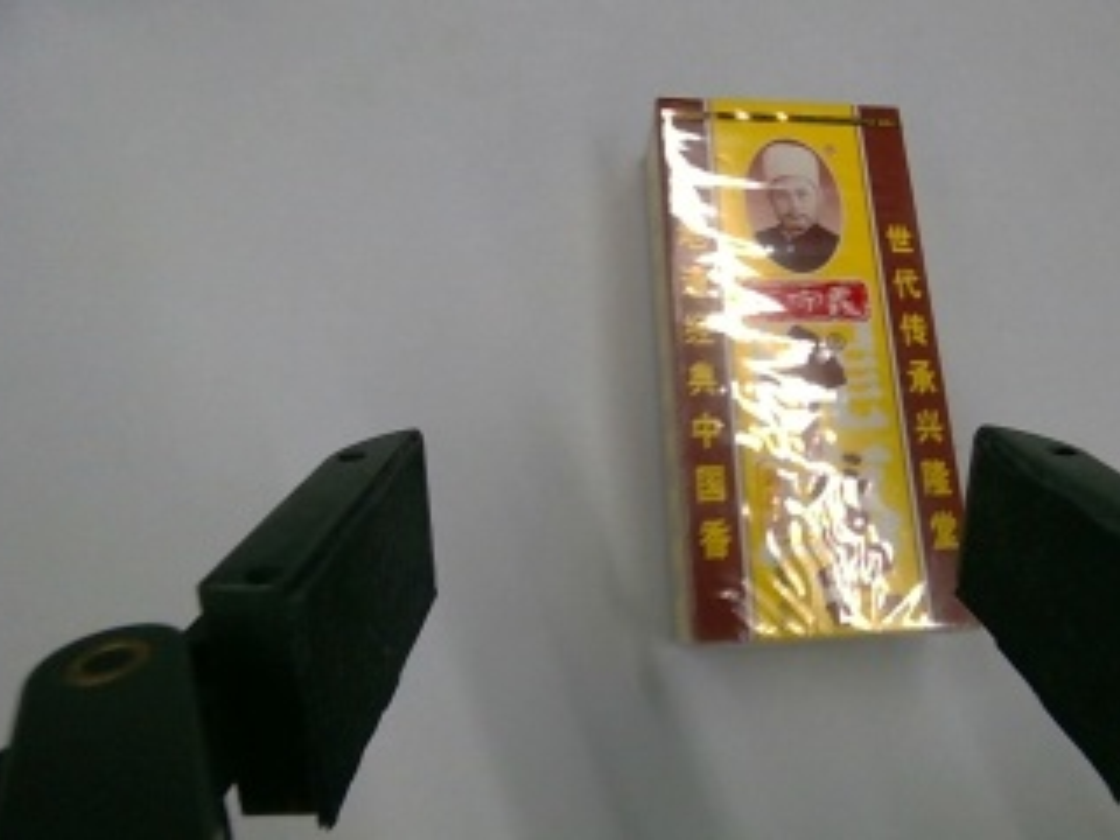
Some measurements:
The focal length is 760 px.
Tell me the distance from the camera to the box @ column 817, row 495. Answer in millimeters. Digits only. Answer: 159
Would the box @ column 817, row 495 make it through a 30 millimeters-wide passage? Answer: No
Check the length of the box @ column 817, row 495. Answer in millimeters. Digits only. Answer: 123
